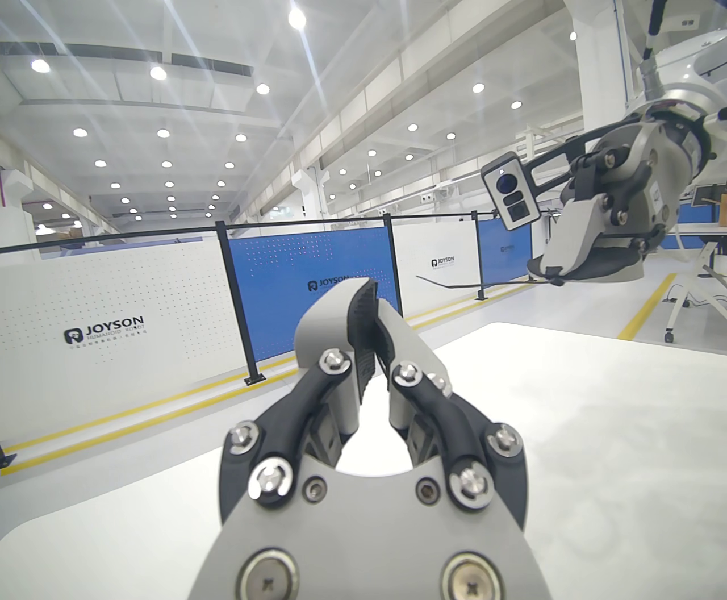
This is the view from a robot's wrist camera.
From this vantage point, how far off is the desk near (x=596, y=426)? Round it.
0.3m
Please tell me whether pixel (x=431, y=142) or pixel (x=652, y=166) is farther from the camera.
pixel (x=431, y=142)
i need the depth for pixel (x=430, y=99)
Round it.
4.6m
How far is pixel (x=458, y=21) from me, looking through this camera? Round it.
3.3m
depth of pixel (x=657, y=417)
Round it.
0.3m
How far away does pixel (x=509, y=140) sit from the point where this was shot? Round it.
4.7m
What's the 3D distance the desk near (x=596, y=426) to pixel (x=652, y=166)? Round it.
0.3m
please estimate depth for pixel (x=506, y=357)
Round it.
0.6m
